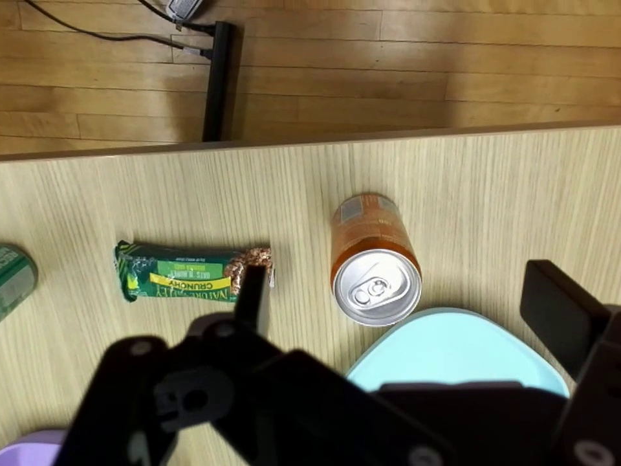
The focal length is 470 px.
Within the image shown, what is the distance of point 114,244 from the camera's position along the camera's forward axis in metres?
0.402

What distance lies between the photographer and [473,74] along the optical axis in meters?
1.013

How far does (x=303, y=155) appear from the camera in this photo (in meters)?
0.365

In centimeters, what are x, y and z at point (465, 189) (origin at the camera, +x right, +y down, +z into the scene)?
(12.1, -3.4, 37.1)

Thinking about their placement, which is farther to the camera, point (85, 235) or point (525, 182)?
point (85, 235)

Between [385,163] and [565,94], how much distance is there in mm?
858

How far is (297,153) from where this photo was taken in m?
0.365

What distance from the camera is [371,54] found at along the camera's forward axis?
1.005 metres

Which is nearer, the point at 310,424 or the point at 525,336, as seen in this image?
the point at 310,424

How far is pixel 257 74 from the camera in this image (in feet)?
3.384

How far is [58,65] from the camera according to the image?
1.041 m

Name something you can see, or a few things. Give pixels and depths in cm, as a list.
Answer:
- orange can (373, 258): 28.5 cm

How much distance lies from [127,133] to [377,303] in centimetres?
96.0

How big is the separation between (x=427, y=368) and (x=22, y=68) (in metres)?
1.087

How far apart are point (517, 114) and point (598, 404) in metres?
1.087

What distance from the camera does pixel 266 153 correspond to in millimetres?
366

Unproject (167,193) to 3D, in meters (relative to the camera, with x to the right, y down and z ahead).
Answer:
(-0.116, -0.032, 0.381)

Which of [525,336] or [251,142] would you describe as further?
[525,336]
